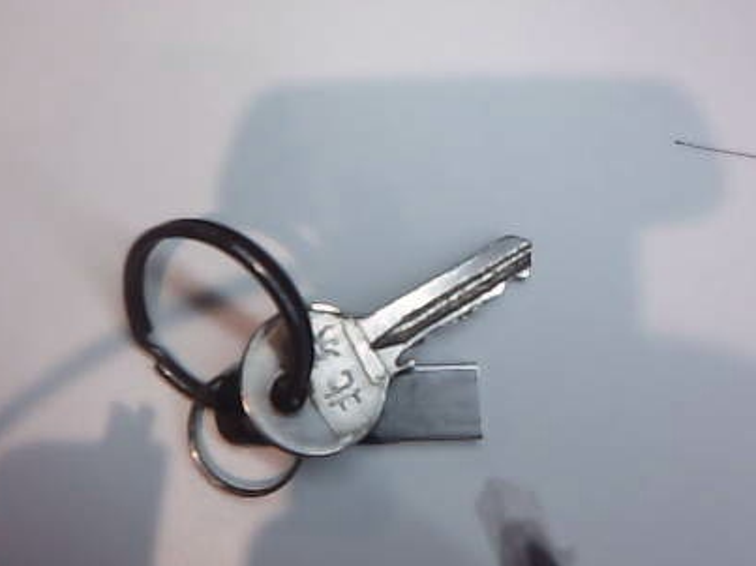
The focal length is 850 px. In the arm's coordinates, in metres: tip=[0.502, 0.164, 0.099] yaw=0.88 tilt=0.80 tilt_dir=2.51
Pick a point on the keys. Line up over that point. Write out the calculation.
Keys: at (319, 360)
Going straight down, the gripper lands at: (285, 496)
Offset right in the picture ≈ 0.006 m
Offset up in the picture ≈ 0.021 m
Picture right, in the arm's axes = (cos(yaw), sin(yaw)) = (cos(0.88), sin(0.88)) = (0.637, 0.771)
Picture up, in the arm's axes = (-sin(yaw), cos(yaw)) = (-0.771, 0.637)
Move = offset right × picture right + offset up × picture up = 0.006 × (0.637, 0.771) + 0.021 × (-0.771, 0.637) = (-0.012, 0.018) m
Goal = tip + move = (0.502, 0.164) + (-0.012, 0.018) = (0.490, 0.182) m
Distance to move = √((-0.012)² + 0.018²) = 0.022 m
Lined up before the move (within 0.02 m)? 0.022 ≥ 0.02, so no
